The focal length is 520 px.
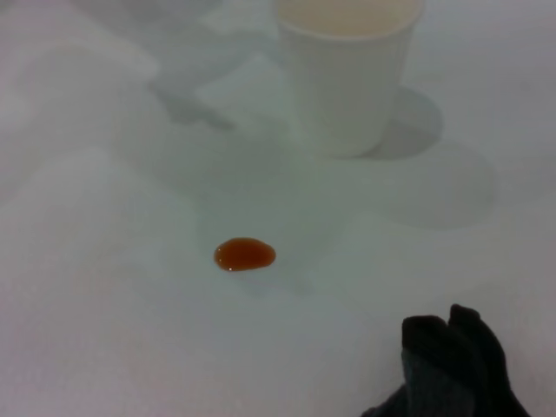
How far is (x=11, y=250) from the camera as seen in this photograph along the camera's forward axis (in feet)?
0.95

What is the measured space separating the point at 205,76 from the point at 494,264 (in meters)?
0.24

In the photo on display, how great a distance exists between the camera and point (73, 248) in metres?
0.29

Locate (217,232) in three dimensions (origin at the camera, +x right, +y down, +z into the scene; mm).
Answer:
(-37, 12, 291)

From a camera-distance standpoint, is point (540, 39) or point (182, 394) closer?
point (182, 394)

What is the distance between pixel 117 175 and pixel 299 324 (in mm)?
152

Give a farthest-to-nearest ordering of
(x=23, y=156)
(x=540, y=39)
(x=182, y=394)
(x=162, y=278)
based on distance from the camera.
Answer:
(x=540, y=39), (x=23, y=156), (x=162, y=278), (x=182, y=394)

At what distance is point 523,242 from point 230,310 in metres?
0.16

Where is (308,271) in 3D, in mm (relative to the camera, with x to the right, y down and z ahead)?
(13, 32, 271)

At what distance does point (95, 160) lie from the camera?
334 mm

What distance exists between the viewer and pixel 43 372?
0.790ft

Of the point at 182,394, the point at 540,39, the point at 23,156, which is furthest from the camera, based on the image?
the point at 540,39

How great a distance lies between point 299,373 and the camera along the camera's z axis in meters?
0.23

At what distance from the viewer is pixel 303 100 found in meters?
0.29

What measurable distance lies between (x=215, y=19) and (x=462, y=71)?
205mm

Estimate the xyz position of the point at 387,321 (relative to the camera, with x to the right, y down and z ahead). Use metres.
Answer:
(0.049, 0.053, 0.250)

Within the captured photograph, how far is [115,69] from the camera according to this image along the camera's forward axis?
40.1cm

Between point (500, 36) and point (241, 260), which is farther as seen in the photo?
point (500, 36)

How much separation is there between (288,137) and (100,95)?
14.4 cm

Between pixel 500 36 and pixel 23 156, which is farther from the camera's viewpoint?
pixel 500 36

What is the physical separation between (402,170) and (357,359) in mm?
126

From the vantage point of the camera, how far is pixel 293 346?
0.24 metres

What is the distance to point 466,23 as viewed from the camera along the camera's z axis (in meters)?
0.42
